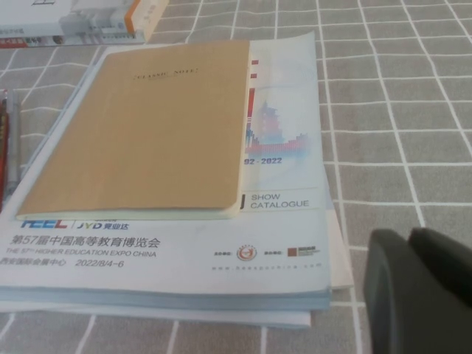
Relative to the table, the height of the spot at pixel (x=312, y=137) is 1.6 cm.
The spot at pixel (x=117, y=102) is 2.4 cm above the table.
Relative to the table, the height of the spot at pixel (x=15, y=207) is 1.6 cm.
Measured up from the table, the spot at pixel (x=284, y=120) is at 1.6 cm.
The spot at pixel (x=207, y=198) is 2.4 cm above the table.
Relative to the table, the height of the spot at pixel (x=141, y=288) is 1.5 cm.
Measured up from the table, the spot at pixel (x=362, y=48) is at 0.0 cm.
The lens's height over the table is 22.2 cm.
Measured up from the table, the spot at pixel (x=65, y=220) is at 1.6 cm.
